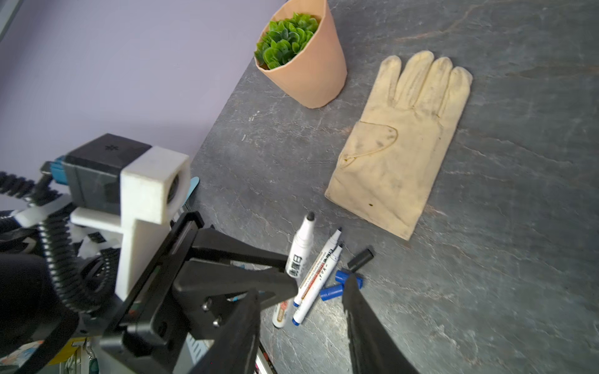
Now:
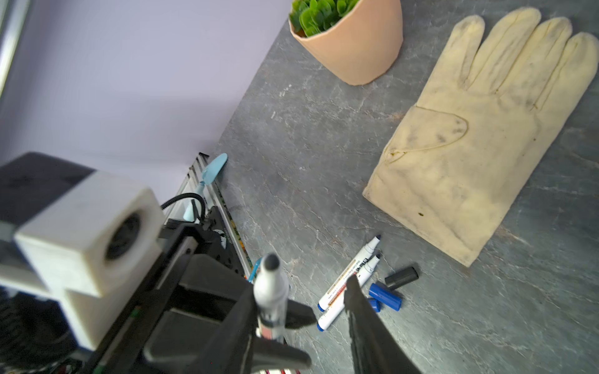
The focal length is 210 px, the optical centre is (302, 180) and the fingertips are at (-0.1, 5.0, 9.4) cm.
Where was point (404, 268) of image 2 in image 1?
[362, 251]
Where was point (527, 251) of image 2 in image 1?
[446, 220]
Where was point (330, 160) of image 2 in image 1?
[296, 171]
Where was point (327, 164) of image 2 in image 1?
[294, 174]
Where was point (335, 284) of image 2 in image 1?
[306, 278]
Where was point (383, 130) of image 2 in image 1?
[337, 142]
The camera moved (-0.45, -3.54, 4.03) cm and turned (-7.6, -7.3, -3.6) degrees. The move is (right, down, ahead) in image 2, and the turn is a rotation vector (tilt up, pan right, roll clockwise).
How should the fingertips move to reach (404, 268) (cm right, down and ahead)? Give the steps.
In image 1: (362, 251)
Lens distortion: small
With the camera's turn undone = (362, 251) rotated by (7.6, 7.3, 3.6) degrees = (386, 228)
Disparity in y = 228 - 268 = -40 px
Pixels from centre = 228 - 180 = 48 px
Depth = (focal length · move down - pixels from centre · move ahead) / disparity = (210 · (-3.54) - 48 · 4.03) / (-40) = (-743.4 - 193.44) / (-40) = -936.84 / (-40) = 23.4 cm
Right of the camera ≈ 11.3 cm
Down from the camera ≈ 9.2 cm
From the fingertips = (right, down, depth) - fingertips = (11.3, 9.2, 23.4) - (-0.1, 5.0, 9.4) = (11.4, 4.2, 14.0) cm
Would closing now pinch that exact spot? no
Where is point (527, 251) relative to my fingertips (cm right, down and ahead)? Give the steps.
In image 1: (446, 220)
Lens distortion: small
With the camera's turn undone = (446, 220) rotated by (7.6, 7.3, 3.6) degrees = (483, 205)
Disparity in y = 205 - 251 = -46 px
Pixels from centre = 205 - 180 = 25 px
Depth = (focal length · move down - pixels from centre · move ahead) / disparity = (210 · (-3.54) - 25 · 4.03) / (-46) = (-743.4 - 100.75) / (-46) = -844.15 / (-46) = 18.4 cm
Right of the camera ≈ 19.7 cm
Down from the camera ≈ 5.9 cm
From the fingertips = (right, down, depth) - fingertips = (19.7, 5.9, 18.4) - (-0.1, 5.0, 9.4) = (19.8, 0.9, 9.0) cm
Would closing now pinch that exact spot? no
